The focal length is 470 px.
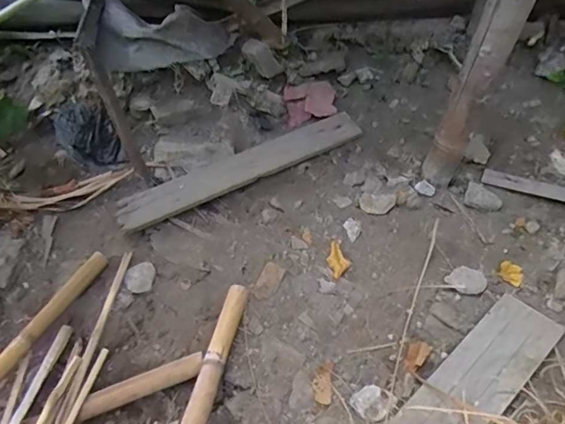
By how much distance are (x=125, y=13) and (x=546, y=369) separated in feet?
4.018

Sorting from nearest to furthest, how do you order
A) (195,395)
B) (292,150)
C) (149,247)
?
(195,395) < (149,247) < (292,150)

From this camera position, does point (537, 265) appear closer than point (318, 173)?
Yes

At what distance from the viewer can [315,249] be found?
960 mm

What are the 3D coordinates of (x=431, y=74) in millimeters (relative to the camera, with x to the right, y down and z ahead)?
(379, -350, 1199)

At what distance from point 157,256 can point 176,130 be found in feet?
1.148

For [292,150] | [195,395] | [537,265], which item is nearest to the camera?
[195,395]

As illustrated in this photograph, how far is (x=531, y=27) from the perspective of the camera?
119.1 centimetres

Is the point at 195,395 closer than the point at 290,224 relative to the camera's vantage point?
Yes

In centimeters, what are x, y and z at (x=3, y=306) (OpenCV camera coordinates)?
(-56.6, 19.2, 92.6)

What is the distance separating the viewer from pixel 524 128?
1.105 m

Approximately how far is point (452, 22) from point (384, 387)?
3.032 feet

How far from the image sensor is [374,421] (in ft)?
2.465

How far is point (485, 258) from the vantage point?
0.916 meters

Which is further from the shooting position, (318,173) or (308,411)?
(318,173)

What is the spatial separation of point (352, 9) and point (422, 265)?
0.688 metres

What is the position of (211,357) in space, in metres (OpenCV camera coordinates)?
(-0.122, 0.248, 0.793)

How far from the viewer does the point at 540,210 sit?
3.166 ft

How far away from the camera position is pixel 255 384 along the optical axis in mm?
801

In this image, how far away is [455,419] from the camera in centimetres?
73.0

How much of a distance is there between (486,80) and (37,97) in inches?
43.37

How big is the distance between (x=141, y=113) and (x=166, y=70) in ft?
0.435

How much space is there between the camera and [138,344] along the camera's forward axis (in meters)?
0.885
